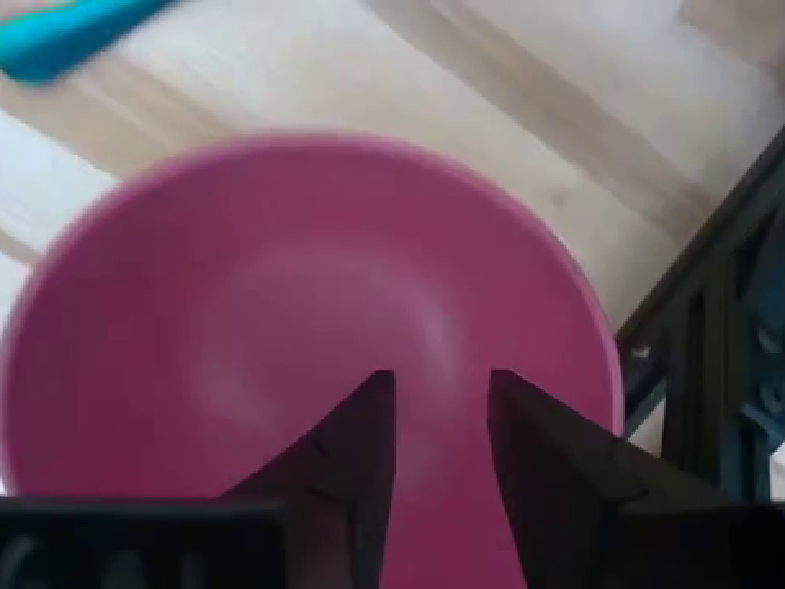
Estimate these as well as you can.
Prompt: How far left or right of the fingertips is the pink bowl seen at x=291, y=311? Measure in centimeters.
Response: 4.6 cm to the left

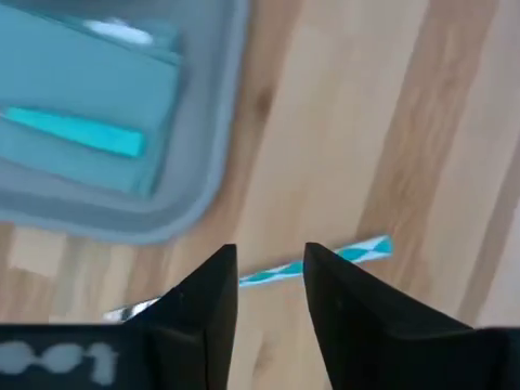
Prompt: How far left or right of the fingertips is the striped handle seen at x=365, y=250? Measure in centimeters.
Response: 8.2 cm to the right

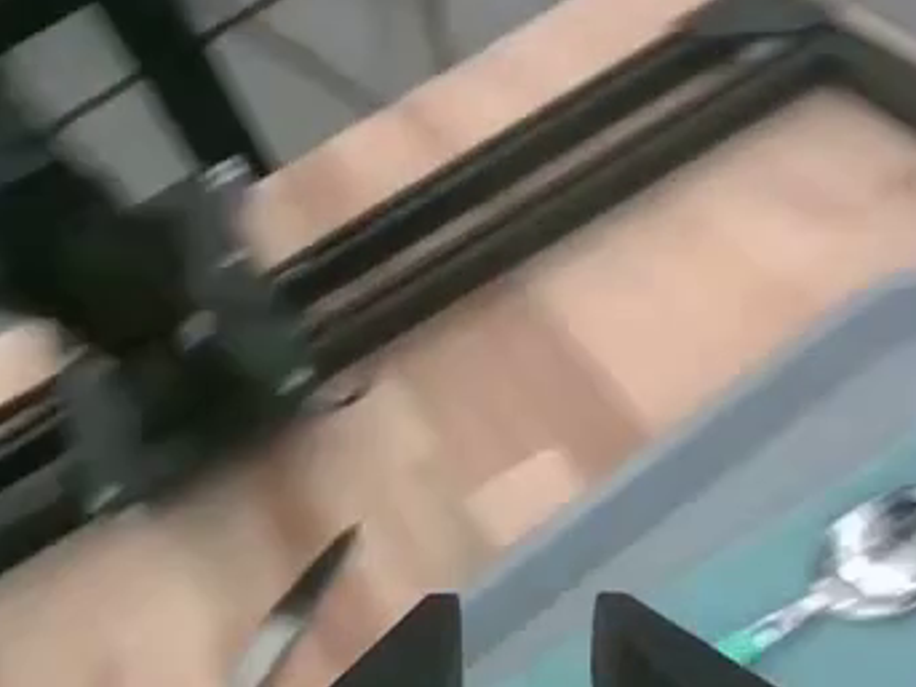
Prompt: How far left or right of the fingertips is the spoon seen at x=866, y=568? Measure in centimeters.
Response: 13.9 cm to the right

